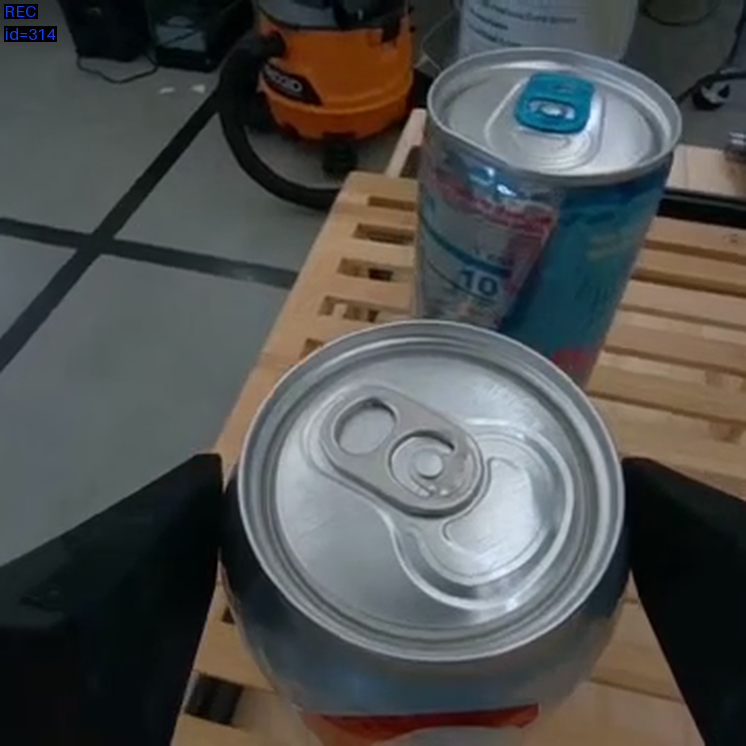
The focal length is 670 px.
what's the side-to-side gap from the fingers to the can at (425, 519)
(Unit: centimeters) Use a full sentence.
Compared with the fingertips, the can at (425, 519) sits off to the side by 0.3 cm to the left.

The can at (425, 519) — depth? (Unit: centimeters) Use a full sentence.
Measured from the camera, the can at (425, 519) is 9.3 cm away.

